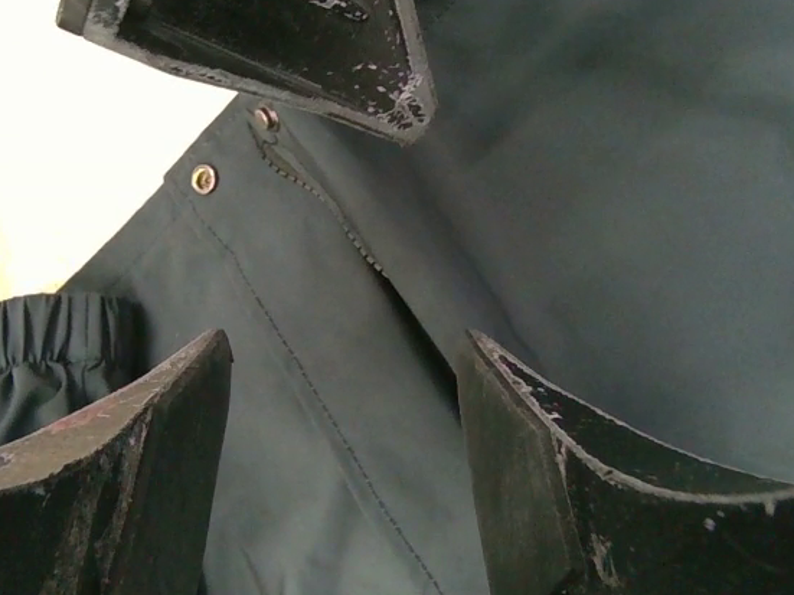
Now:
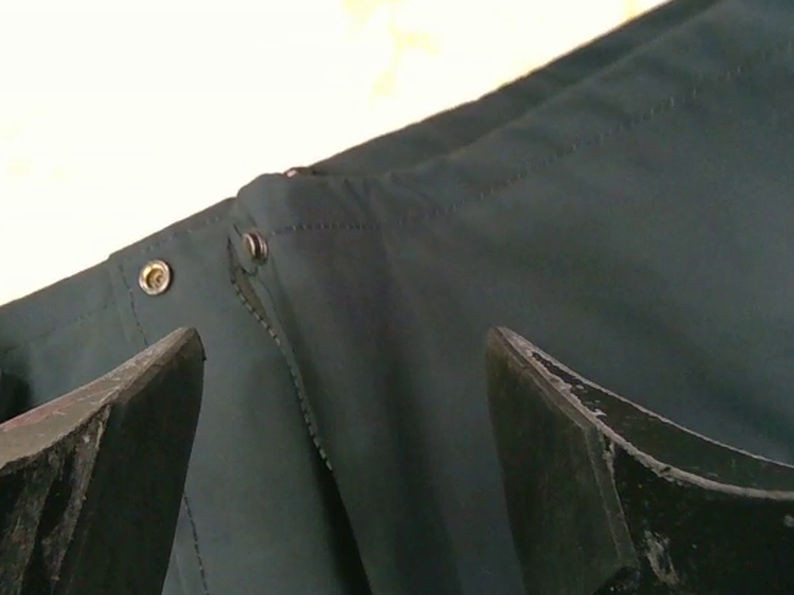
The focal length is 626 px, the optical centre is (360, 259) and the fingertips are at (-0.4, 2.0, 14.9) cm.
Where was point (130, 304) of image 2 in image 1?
[192, 209]
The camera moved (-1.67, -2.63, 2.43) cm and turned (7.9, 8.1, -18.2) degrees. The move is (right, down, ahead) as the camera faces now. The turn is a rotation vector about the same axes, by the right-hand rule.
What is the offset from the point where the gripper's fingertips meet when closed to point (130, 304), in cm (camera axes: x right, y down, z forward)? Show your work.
In image 1: (192, 209)
Lens distortion: small
Corrected for the turn = (192, 209) rotated by (-7.9, -8.1, 18.2) degrees = (107, 227)
Parallax in y = 227 − 304 = -77 px
Pixels from centre = 227 − 259 = -32 px
Depth = (focal length × move down − pixels from centre × move ahead) ÷ parallax = (626 × (-2.63) − (-32) × 2.43) ÷ (-77) = (-1646.38 − (-77.76)) ÷ (-77) = -1568.62 ÷ (-77) = 20.4 cm
Right of the camera = (x − centre x) × depth ÷ focal length = (130 − 360) × 20.4 ÷ 626 = -7.5 cm
Down from the camera = (y − centre y) × depth ÷ focal length = (304 − 259) × 20.4 ÷ 626 = 1.5 cm
From the fingertips = (right, down, depth) − fingertips = (-7.5, 1.5, 20.4) − (-0.4, 2.0, 14.9) = (-7.1, -0.5, 5.5) cm
If I closed now, would that point be between the fingertips? no
